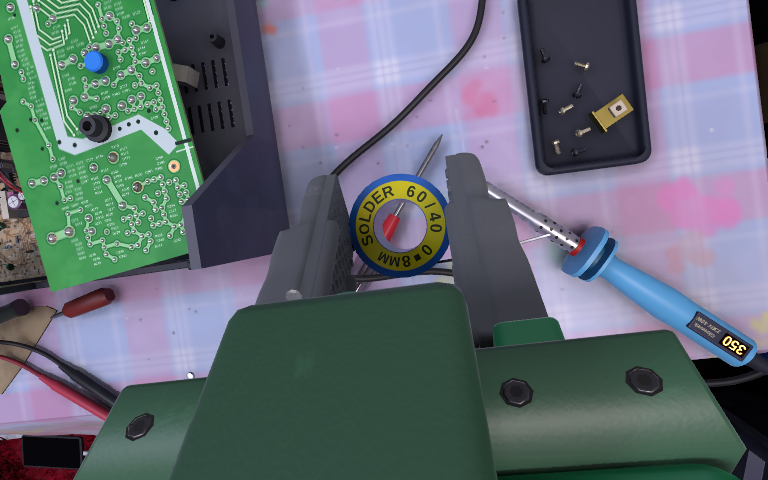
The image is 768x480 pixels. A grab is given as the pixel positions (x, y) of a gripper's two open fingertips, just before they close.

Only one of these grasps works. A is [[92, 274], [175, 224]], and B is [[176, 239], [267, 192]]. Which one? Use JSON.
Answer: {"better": "B", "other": "misses"}

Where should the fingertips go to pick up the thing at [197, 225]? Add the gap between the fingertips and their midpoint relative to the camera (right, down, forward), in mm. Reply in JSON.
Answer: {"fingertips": [[177, 266], [268, 192]], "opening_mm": 63, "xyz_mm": [-84, -5, 232]}

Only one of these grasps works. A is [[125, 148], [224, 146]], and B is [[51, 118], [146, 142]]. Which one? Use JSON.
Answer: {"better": "B", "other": "misses"}

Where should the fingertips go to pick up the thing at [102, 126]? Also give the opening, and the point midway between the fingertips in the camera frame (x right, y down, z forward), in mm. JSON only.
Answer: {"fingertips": [[51, 128], [146, 131]], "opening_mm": 57, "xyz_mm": [-157, -60, 246]}

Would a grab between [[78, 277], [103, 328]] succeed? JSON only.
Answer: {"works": true}

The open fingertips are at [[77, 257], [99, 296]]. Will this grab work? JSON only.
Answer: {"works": false, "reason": "finger_hits_object"}

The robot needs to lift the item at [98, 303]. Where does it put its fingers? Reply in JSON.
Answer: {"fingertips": [[76, 284], [92, 326]]}

